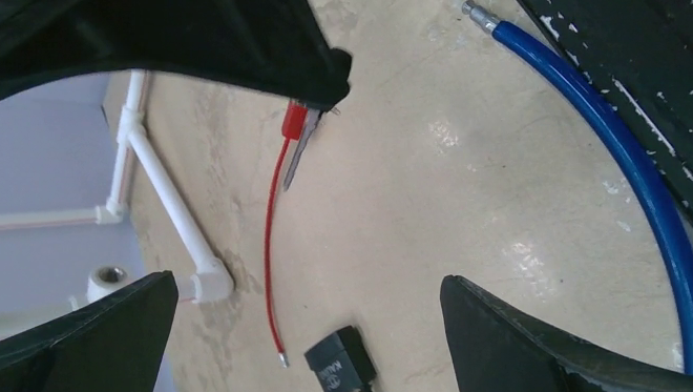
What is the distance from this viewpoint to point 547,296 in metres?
0.27

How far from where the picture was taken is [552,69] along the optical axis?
252 millimetres

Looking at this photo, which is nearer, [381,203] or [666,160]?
[666,160]

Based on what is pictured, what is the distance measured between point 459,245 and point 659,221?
0.12 meters

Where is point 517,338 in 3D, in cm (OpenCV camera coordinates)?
(3.5, 3.0, 9.3)

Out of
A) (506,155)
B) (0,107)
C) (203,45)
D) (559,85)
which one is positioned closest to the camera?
(203,45)

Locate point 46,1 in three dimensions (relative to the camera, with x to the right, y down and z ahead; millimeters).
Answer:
(-76, -49, 113)

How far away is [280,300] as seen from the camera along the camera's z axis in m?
0.47

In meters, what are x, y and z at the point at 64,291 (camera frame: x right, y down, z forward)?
(-0.460, 0.156, 0.709)

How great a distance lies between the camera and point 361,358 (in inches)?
14.38

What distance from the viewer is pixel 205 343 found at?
1.981 ft

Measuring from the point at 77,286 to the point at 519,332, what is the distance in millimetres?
803

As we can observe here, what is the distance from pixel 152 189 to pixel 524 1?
626 millimetres

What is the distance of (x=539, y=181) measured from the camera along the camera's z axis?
0.27 metres

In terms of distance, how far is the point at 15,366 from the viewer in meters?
0.07

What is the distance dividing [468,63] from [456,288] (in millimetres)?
207

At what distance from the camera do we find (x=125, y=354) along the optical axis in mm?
107

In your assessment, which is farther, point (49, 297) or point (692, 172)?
point (49, 297)

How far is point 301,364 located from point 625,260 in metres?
0.31

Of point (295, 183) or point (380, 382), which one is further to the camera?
point (295, 183)

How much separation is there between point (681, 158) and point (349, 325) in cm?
25.7

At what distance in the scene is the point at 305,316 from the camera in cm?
43.7

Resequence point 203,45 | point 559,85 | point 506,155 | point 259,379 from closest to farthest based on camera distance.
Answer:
point 203,45
point 559,85
point 506,155
point 259,379
